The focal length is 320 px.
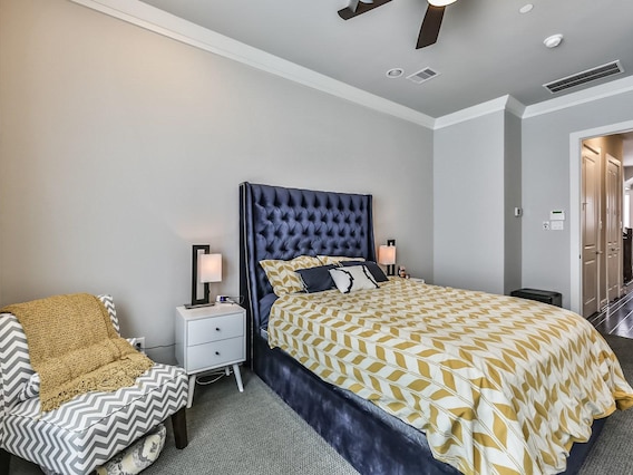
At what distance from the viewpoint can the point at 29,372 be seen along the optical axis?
1.65 metres

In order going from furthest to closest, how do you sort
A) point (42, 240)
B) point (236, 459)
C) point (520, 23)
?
point (520, 23) → point (42, 240) → point (236, 459)

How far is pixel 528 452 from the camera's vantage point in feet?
3.77

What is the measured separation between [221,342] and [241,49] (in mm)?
2588

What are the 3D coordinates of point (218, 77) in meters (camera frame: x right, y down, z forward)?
(-0.88, -1.44, 2.92)

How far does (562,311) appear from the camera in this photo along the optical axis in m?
2.13

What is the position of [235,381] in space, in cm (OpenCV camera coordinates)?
(-68, 122, 273)

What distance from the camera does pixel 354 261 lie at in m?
3.27

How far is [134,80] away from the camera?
2503mm

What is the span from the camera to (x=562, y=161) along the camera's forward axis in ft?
13.4

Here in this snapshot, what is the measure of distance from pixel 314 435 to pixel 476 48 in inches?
137

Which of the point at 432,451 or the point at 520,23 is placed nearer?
the point at 432,451

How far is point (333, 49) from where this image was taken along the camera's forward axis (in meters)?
3.04

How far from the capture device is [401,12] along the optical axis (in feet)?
8.27

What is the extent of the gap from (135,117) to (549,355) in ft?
10.2

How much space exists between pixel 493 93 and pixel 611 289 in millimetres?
4100

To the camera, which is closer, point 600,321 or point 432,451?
point 432,451

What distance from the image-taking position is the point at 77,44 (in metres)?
2.30

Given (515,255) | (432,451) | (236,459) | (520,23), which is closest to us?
(432,451)

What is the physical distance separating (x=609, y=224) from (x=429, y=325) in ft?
17.8

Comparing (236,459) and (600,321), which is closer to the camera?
(236,459)

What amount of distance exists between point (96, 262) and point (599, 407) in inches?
128

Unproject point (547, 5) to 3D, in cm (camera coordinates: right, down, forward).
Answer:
(175, -175, 243)
